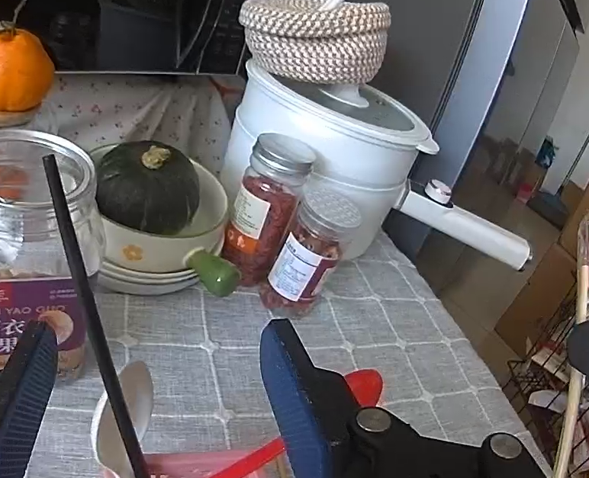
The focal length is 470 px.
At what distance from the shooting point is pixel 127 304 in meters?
0.391

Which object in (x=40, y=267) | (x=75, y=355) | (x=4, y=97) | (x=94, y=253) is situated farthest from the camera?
(x=4, y=97)

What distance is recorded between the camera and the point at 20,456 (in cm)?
7.3

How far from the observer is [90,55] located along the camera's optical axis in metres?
0.488

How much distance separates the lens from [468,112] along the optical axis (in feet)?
2.129

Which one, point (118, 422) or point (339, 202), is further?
point (339, 202)

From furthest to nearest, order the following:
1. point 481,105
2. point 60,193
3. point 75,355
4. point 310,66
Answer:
point 481,105 > point 310,66 > point 75,355 > point 60,193

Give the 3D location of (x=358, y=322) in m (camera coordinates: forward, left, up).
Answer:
(0.504, -0.073, -0.090)

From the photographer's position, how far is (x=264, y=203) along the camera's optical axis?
431 millimetres

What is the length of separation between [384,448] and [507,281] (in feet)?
5.607

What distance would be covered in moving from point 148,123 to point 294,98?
0.295m

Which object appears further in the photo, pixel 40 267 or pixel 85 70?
pixel 85 70

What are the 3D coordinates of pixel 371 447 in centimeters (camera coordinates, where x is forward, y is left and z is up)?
(7.8, -1.6, -3.7)

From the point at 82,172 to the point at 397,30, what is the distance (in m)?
0.600

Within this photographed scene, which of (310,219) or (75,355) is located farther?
(310,219)

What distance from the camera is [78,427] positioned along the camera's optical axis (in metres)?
0.279

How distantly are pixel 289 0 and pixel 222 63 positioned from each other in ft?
0.568

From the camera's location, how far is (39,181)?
23.2 centimetres

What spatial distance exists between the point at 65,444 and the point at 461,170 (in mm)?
625

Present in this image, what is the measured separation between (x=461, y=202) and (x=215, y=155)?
0.441m

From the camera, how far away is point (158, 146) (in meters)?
0.413

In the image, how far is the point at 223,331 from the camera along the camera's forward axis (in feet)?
1.368

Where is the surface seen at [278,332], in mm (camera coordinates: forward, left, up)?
(111, 3, -22)
